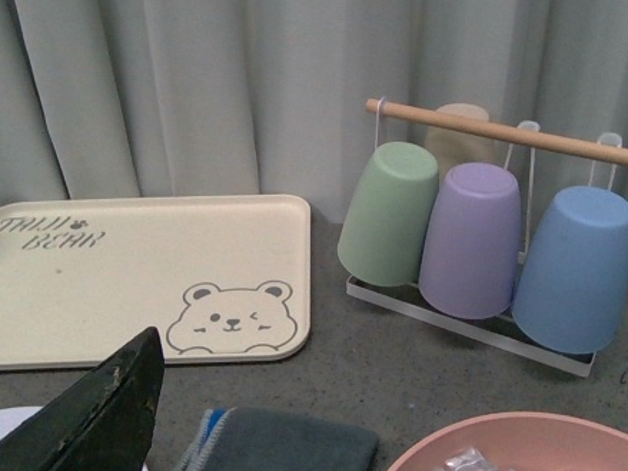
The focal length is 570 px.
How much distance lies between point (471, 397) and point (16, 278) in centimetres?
46.1

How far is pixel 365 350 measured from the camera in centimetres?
49.1

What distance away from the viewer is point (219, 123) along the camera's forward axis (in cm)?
63.2

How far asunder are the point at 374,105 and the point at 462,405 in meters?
0.267

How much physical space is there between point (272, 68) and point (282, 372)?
316mm

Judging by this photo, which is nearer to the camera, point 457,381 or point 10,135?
point 457,381

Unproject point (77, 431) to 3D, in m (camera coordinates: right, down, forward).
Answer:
(-0.031, 0.025, 0.076)

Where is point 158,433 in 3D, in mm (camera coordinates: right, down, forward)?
(-113, 144, 425)

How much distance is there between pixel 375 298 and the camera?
0.536 m

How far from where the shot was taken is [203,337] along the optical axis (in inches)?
19.99

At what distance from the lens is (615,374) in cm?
46.2

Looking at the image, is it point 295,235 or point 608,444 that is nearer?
point 608,444

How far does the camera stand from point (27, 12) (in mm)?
555

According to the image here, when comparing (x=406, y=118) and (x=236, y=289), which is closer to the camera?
(x=406, y=118)

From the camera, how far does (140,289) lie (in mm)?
571

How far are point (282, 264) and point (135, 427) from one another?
1.658ft

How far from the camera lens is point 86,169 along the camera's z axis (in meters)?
0.672

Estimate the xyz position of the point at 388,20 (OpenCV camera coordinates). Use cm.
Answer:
(7.3, -21.2, 55.1)

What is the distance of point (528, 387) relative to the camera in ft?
1.486

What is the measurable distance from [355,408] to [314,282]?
0.164m

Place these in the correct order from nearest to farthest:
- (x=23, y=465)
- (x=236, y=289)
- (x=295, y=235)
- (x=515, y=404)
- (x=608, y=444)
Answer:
(x=23, y=465), (x=608, y=444), (x=515, y=404), (x=236, y=289), (x=295, y=235)

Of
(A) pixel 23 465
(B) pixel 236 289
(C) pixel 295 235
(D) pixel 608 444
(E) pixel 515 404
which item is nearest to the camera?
(A) pixel 23 465

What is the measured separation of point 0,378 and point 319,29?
1.395 ft
